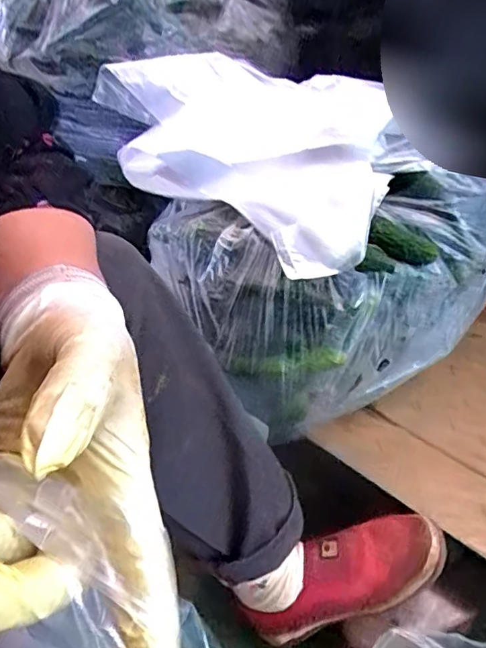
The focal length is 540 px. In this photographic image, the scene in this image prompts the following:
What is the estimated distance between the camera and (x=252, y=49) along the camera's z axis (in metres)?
0.729

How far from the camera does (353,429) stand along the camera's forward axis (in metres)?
0.639

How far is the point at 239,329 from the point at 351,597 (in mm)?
277

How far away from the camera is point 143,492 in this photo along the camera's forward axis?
0.674ft

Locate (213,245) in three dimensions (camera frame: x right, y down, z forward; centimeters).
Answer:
(-2.9, -7.8, 53.0)

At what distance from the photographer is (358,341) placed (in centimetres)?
52.8

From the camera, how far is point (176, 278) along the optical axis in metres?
0.563

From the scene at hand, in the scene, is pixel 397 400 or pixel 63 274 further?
pixel 397 400

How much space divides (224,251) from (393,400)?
0.300 meters

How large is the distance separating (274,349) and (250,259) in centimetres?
8.9

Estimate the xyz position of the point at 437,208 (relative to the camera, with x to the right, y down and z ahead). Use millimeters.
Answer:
(206, -123, 569)

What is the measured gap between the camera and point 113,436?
0.208m

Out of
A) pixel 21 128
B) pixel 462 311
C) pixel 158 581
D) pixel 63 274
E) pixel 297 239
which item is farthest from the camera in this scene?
pixel 462 311

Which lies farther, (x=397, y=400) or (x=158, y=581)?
(x=397, y=400)

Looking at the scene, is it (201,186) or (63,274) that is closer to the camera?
(63,274)

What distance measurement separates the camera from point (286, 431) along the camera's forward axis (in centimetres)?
57.5

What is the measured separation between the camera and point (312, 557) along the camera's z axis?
54.0cm

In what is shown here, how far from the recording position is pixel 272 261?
0.499 metres

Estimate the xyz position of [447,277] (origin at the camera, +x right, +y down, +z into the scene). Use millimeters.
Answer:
(220, -50, 578)

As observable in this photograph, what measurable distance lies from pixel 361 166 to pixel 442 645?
15.89 inches

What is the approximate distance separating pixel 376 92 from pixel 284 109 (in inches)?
5.11

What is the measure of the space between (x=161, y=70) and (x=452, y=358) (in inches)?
20.43

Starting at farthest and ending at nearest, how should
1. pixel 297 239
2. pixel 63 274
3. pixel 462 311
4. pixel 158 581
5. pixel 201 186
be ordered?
1. pixel 462 311
2. pixel 201 186
3. pixel 297 239
4. pixel 63 274
5. pixel 158 581
